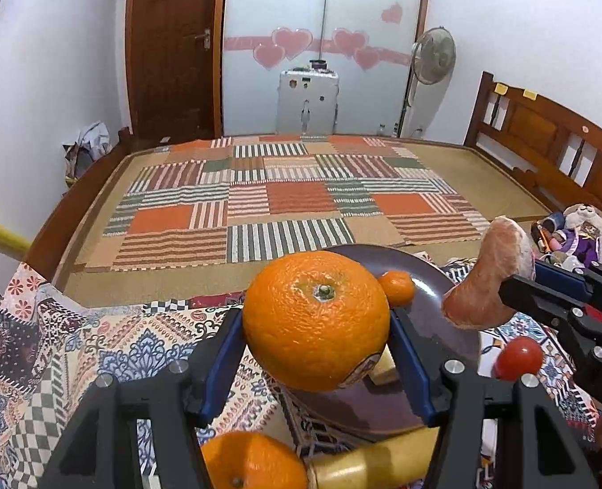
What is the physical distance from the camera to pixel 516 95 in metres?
0.947

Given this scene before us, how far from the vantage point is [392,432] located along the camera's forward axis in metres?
0.141

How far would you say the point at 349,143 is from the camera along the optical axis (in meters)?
1.150

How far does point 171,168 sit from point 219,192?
0.295m

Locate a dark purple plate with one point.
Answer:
(446, 330)

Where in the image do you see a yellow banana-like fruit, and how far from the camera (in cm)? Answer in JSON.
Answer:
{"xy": [371, 467], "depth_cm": 11.6}

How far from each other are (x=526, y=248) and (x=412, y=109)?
2129mm

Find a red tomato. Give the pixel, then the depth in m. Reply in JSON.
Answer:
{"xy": [520, 359], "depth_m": 0.160}

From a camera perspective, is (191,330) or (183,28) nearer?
(191,330)

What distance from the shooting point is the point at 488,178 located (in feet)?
3.431

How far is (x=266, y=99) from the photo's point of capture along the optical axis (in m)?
1.777

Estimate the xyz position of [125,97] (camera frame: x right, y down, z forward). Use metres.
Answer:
(-1.680, -1.364, 1.893)

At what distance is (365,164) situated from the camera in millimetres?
976

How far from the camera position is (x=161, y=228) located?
0.634 m

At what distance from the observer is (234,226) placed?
65.0 centimetres

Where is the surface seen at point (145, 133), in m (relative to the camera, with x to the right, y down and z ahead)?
(-1.537, -1.066, 2.193)

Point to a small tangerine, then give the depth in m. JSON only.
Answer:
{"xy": [397, 288], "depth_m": 0.229}

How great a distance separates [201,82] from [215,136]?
703 millimetres

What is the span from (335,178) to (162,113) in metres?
2.141

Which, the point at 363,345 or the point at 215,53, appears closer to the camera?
the point at 363,345
